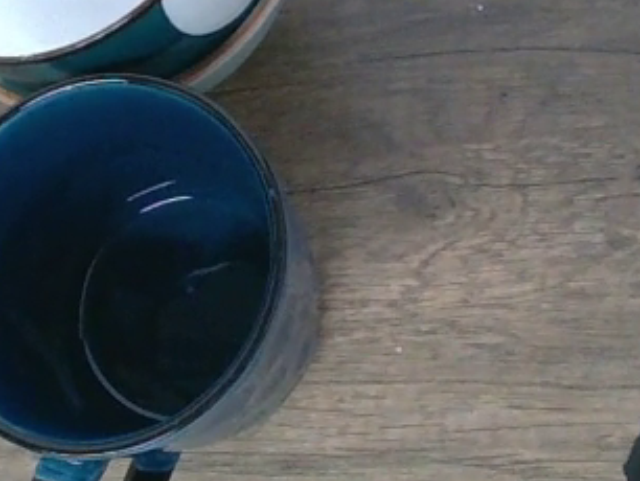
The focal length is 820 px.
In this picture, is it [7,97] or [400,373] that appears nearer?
[7,97]

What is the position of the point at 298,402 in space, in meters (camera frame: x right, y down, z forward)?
(-0.007, 0.049, 0.253)

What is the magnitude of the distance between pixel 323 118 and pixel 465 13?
0.06 metres

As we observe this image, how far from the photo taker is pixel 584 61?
10.52 inches

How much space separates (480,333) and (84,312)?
12.0 cm

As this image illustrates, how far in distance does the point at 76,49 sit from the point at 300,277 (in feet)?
0.25

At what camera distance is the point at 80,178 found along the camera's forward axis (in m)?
0.23

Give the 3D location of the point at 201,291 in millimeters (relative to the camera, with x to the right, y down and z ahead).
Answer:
(-38, 16, 260)

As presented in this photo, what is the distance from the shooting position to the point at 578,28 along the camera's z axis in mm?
270

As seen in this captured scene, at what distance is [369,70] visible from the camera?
0.28m

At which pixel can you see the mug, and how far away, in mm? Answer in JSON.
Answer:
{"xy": [111, 266], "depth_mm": 260}

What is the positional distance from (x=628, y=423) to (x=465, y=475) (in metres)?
0.05

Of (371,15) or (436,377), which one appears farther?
(371,15)

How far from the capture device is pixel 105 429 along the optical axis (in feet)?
0.67

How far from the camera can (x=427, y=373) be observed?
250 mm

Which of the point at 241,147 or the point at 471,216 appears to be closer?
the point at 241,147

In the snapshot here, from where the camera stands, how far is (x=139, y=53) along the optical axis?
19.6 cm

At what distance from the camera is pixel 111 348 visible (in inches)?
9.92
